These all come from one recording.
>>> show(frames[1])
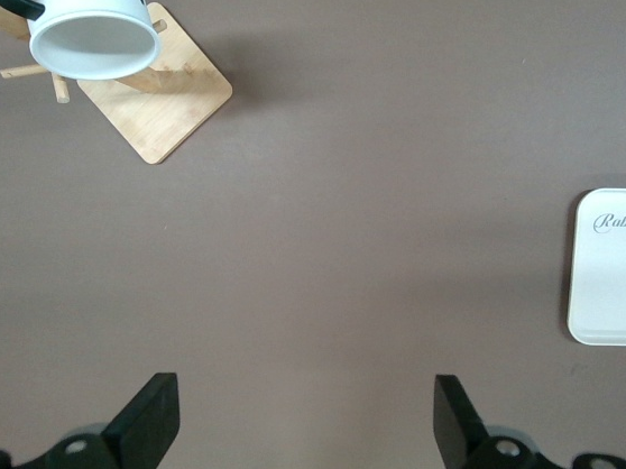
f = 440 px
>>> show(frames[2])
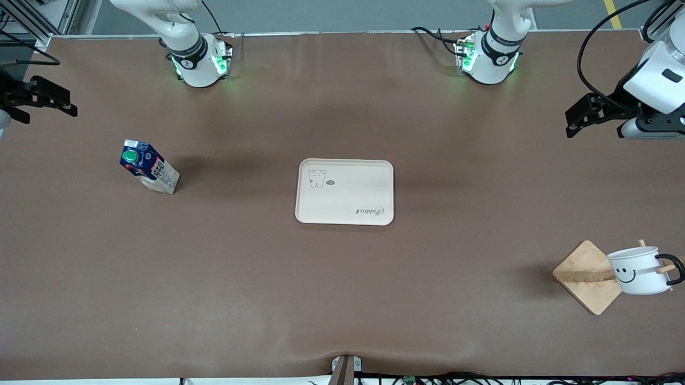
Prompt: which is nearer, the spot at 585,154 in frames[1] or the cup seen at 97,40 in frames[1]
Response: cup seen at 97,40 in frames[1]

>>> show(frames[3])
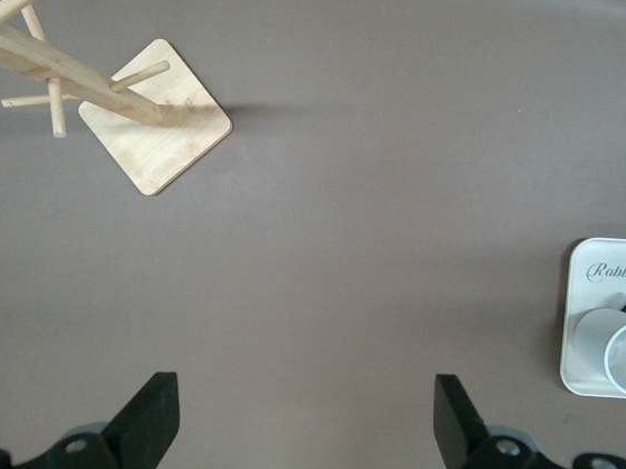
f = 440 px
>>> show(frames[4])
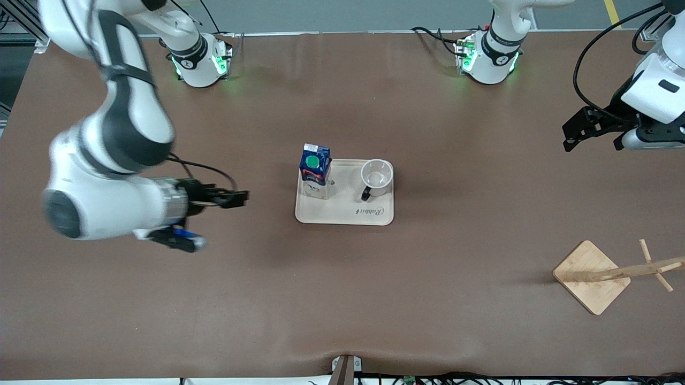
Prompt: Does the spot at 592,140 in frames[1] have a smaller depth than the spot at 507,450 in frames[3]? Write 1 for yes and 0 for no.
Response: 0

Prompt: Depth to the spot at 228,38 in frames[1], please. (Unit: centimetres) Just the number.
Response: 59.6

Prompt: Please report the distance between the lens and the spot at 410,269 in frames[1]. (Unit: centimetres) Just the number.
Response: 61.2

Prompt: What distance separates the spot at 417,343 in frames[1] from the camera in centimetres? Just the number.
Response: 62.4

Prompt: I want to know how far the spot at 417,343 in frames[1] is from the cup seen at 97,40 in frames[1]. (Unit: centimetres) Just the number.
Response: 52.9

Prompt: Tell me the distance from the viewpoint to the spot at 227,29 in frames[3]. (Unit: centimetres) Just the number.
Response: 60.3

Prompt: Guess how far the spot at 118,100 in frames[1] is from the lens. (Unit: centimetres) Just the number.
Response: 61.3

